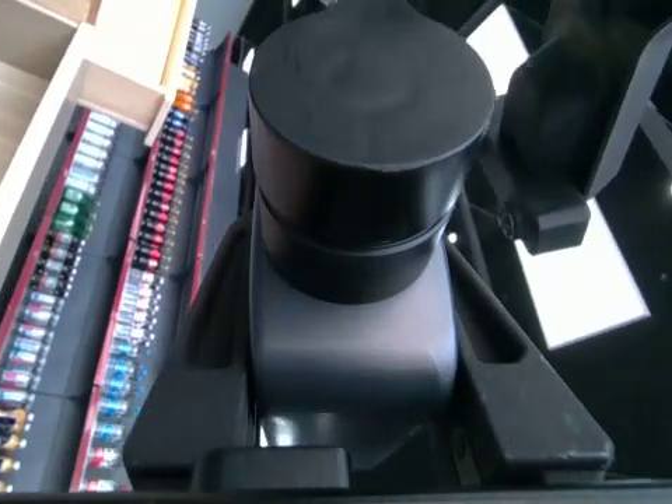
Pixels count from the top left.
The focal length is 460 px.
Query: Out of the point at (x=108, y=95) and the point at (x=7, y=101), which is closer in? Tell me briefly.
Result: The point at (x=7, y=101) is closer to the camera.
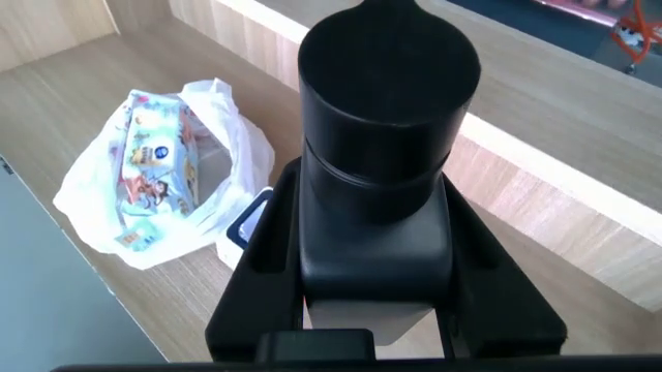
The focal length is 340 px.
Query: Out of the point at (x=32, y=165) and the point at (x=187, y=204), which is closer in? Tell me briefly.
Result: The point at (x=187, y=204) is closer to the camera.
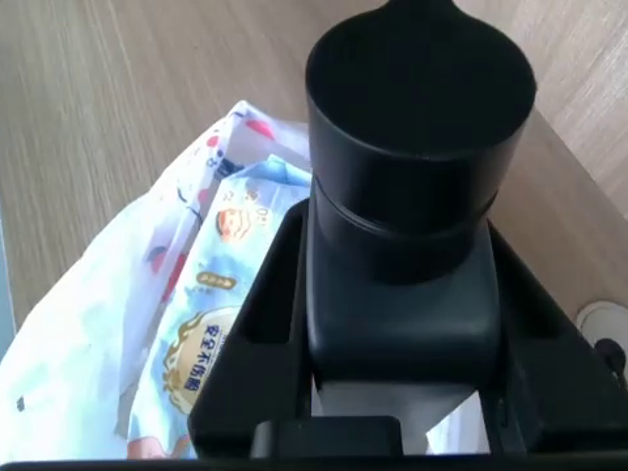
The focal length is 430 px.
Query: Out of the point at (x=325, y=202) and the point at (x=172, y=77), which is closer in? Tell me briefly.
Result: The point at (x=325, y=202) is closer to the camera.
